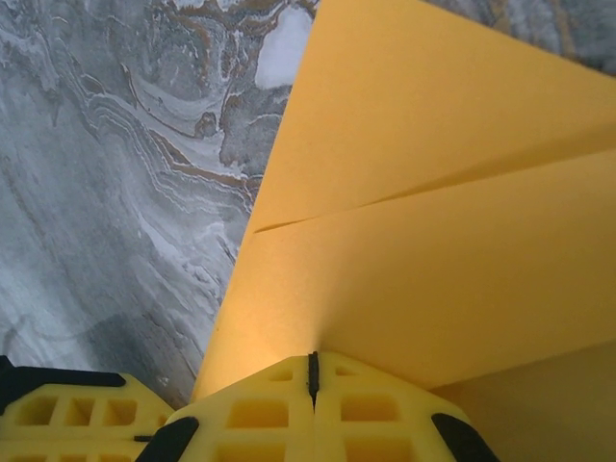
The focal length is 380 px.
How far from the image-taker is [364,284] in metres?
0.080

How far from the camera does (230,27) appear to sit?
9.1cm

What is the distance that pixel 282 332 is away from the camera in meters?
0.099

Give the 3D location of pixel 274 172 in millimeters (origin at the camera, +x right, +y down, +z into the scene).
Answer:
(-8, -14, 90)

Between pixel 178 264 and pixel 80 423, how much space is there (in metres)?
0.065

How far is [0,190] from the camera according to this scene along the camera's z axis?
22.8 centimetres

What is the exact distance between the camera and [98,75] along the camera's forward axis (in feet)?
0.433

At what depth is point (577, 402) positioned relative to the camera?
0.061 metres

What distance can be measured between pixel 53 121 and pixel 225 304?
4.79 inches

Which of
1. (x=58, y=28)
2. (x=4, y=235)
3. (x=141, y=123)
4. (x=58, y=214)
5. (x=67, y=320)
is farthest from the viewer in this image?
(x=4, y=235)

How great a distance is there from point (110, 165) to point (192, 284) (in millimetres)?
58

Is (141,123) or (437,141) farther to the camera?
(141,123)

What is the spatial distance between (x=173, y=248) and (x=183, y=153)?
0.033m

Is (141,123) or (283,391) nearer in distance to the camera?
(283,391)

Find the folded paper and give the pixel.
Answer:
(433, 261)

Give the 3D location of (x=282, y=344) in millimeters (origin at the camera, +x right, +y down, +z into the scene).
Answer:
(-7, 30, 100)

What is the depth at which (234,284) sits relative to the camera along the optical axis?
4.28 inches

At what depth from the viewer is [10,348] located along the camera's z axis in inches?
11.86
